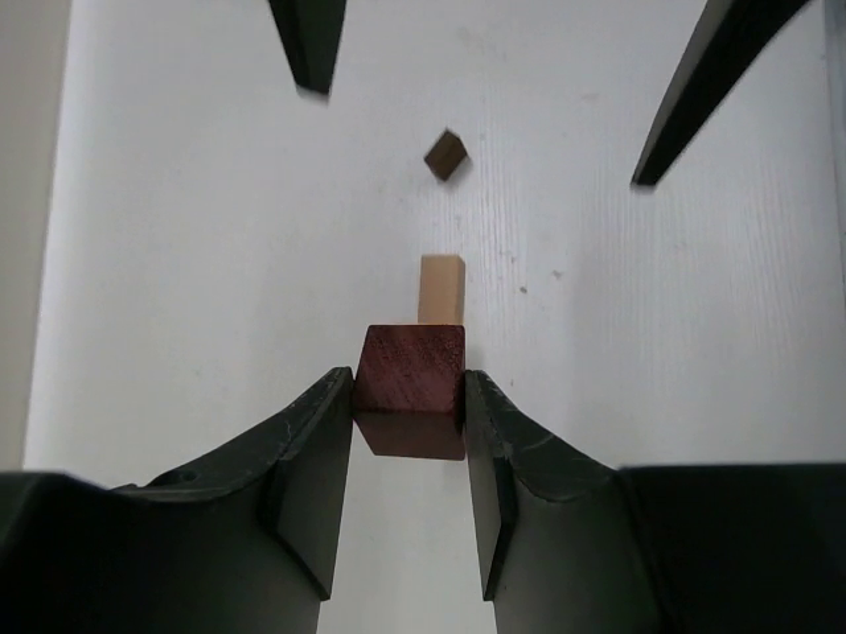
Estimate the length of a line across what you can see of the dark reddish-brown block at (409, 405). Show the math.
Real size ~ 4.0 cm
Endpoints: (409, 325), (409, 456)
Apparent size = 456 - 325 = 131 px
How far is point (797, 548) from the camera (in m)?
0.03
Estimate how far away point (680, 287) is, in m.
0.36
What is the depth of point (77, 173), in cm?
52.5
